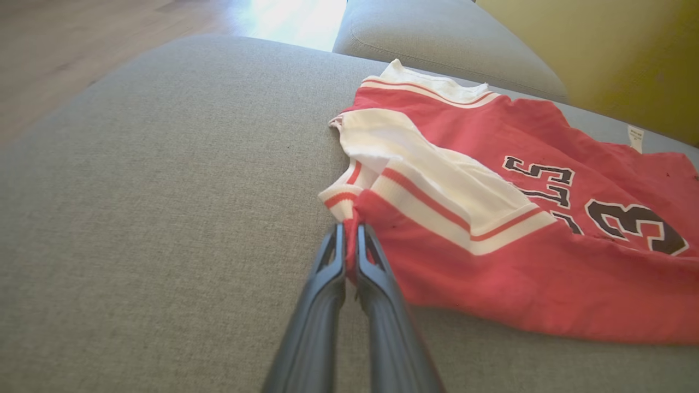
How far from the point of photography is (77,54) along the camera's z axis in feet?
3.070

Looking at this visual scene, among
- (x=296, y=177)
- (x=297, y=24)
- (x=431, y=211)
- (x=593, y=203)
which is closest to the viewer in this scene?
(x=431, y=211)

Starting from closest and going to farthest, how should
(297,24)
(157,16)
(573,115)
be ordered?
(573,115) < (157,16) < (297,24)

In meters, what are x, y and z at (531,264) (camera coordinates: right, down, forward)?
(0.112, 0.035, 0.163)

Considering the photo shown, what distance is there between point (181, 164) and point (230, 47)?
0.774ft

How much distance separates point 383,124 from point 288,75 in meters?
0.156

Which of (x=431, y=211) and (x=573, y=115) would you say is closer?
(x=431, y=211)

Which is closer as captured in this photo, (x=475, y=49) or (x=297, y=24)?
(x=475, y=49)

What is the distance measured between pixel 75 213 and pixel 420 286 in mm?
199

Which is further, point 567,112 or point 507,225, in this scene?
point 567,112

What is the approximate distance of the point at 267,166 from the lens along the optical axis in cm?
19.1

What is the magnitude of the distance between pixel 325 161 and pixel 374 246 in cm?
12.7

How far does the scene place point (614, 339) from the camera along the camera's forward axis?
157 millimetres

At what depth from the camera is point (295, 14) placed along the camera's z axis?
1.688 meters

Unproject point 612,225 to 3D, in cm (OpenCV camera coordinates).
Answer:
(21.3, 1.4, 20.8)

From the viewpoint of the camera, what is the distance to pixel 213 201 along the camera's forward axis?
16.7 cm

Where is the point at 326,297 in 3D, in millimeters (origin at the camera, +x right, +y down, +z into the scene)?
(-6, 24, 71)

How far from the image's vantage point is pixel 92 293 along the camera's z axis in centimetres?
12.6

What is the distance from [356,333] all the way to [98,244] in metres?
0.147

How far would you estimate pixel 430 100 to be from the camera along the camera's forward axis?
26.9 cm

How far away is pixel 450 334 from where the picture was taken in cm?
14.6

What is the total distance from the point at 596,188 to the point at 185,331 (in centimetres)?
32.6

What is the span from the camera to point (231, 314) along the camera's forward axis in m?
0.132
